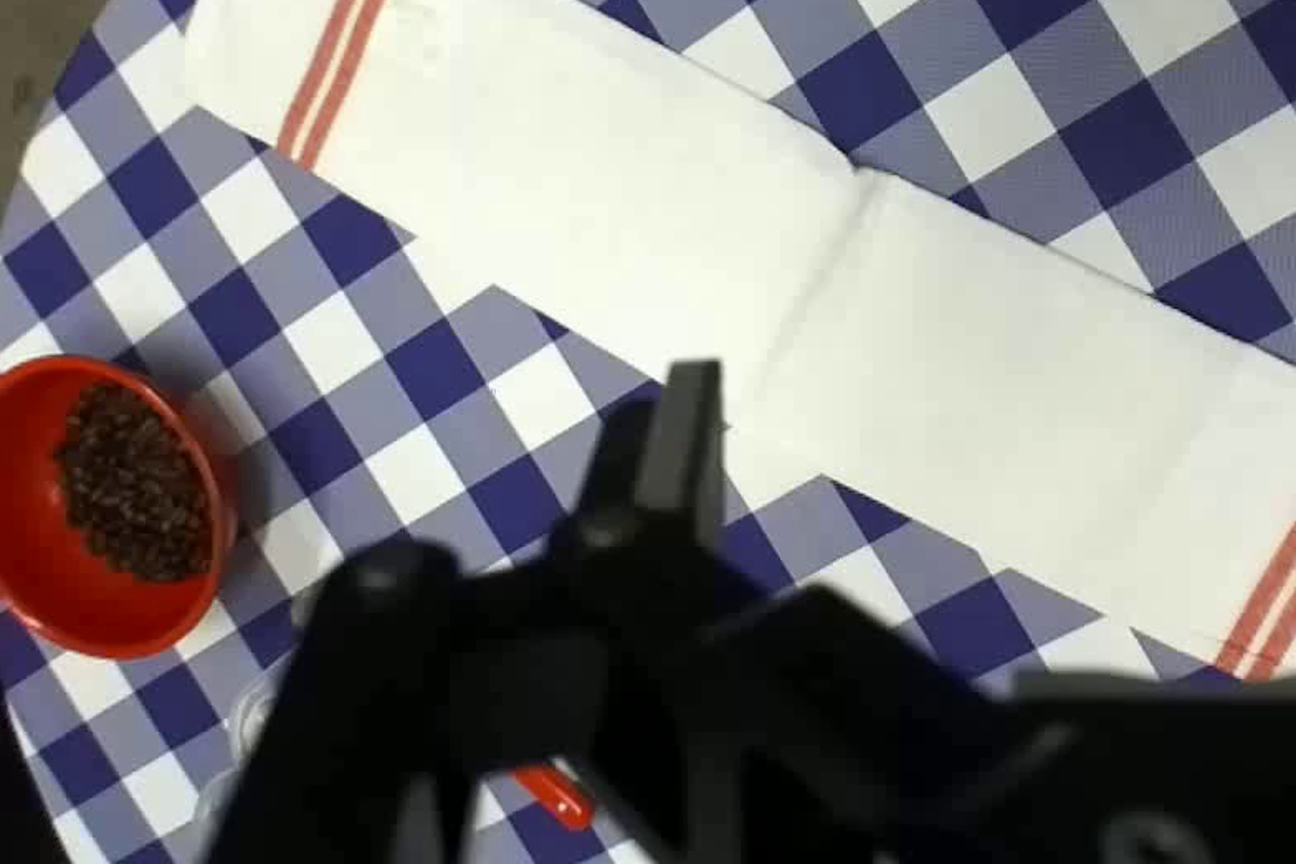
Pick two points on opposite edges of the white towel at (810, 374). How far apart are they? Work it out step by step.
True size ≈ 17.4 cm
Edges: (749, 496), (908, 184)
Apparent size = √((908 - 749)² + (496 - 184)²) = 350 px
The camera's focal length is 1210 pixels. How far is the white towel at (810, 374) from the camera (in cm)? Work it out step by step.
Distance = focal length · true size / apparent size = 1210 · 17.4 / 350 = 60.2 cm
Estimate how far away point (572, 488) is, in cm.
62.4
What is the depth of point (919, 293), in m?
0.560
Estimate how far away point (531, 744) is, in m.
0.113
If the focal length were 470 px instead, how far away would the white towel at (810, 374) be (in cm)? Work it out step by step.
Distance = focal length · true size / apparent size = 470 · 17.4 / 350 = 23.4 cm
